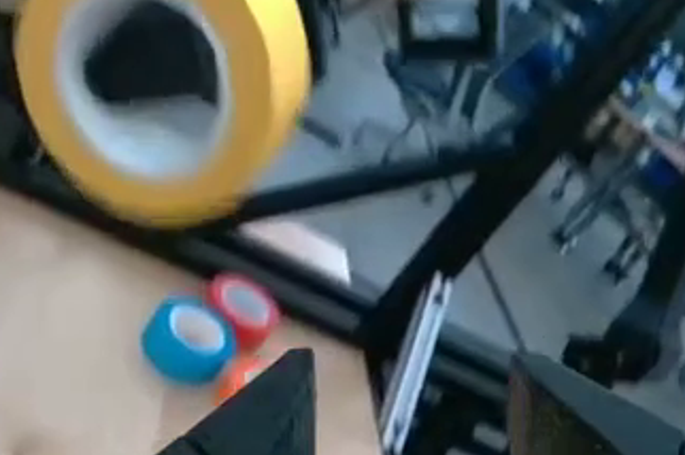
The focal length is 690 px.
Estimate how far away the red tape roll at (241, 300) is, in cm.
57.2
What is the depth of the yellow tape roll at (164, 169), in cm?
15.2
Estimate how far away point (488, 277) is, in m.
3.448
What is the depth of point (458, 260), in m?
0.599
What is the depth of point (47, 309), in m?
0.456
